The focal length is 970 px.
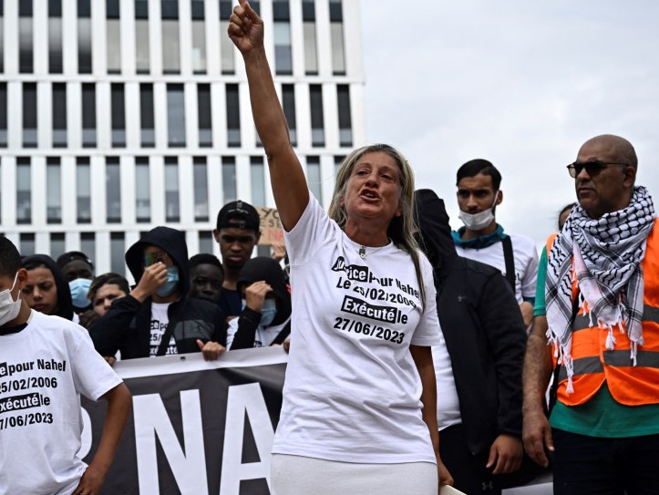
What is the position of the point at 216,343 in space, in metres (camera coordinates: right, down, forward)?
(-0.65, 0.55, 5.52)

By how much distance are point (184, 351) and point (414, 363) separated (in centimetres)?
250

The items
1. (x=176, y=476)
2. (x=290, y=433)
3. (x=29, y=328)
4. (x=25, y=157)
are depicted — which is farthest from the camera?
(x=25, y=157)

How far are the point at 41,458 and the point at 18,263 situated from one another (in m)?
0.88

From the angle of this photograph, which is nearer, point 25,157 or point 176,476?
point 176,476

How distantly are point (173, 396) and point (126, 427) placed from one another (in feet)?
1.04

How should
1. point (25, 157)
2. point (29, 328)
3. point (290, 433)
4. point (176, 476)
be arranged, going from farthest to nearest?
point (25, 157) > point (176, 476) > point (29, 328) > point (290, 433)

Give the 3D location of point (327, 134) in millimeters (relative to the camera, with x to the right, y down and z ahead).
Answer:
(-91, -5578, 47812)

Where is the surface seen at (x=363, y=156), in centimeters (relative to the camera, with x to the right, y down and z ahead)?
(12, -34, 356)

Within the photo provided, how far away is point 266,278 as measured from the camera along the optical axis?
19.3ft

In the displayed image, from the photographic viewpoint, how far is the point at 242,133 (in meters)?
48.3

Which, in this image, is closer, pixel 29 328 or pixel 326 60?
pixel 29 328

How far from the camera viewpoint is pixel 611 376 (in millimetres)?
4150

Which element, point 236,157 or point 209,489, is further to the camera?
point 236,157

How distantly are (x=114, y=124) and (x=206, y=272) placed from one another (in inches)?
1684

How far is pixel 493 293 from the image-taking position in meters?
4.69

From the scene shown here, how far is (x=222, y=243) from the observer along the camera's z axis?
661cm

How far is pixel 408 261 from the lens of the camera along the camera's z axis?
350 cm

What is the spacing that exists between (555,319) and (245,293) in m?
1.93

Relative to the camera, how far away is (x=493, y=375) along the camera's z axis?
15.1ft

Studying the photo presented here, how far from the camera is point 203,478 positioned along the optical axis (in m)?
5.37

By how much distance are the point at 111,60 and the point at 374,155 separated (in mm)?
46466

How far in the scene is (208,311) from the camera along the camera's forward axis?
5.68m
